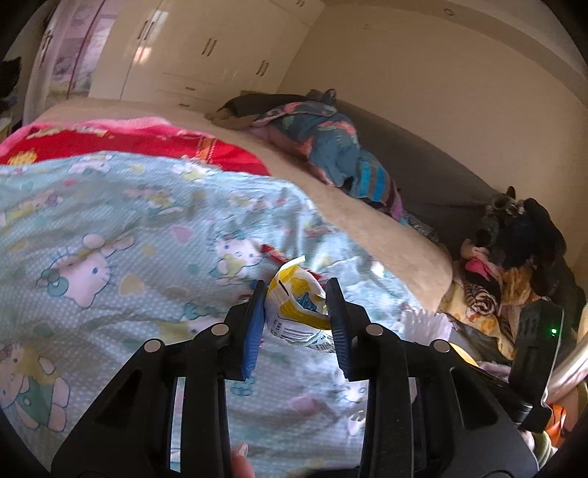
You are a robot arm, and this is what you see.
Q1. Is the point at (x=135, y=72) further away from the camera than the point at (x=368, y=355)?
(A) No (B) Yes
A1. (B) Yes

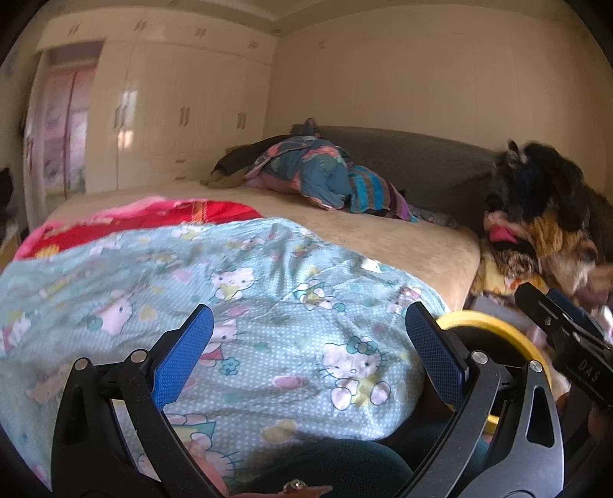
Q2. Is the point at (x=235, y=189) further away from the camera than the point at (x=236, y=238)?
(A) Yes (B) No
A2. (A) Yes

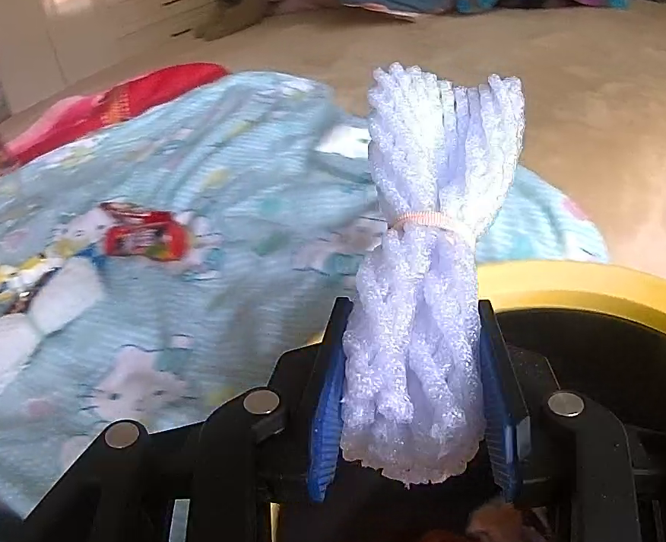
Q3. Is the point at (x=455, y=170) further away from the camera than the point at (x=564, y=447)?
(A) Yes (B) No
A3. (A) Yes

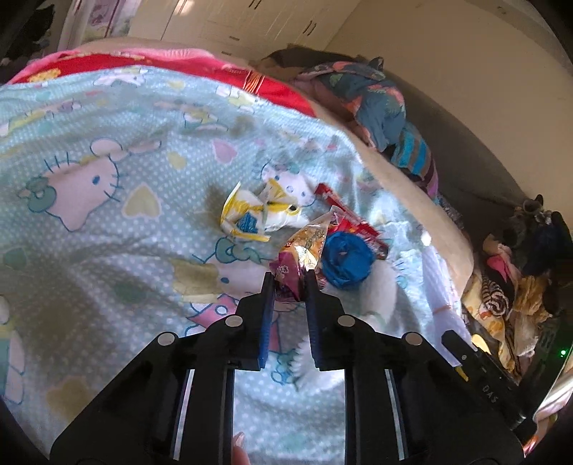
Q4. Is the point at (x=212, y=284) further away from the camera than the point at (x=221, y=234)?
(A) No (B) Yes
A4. (A) No

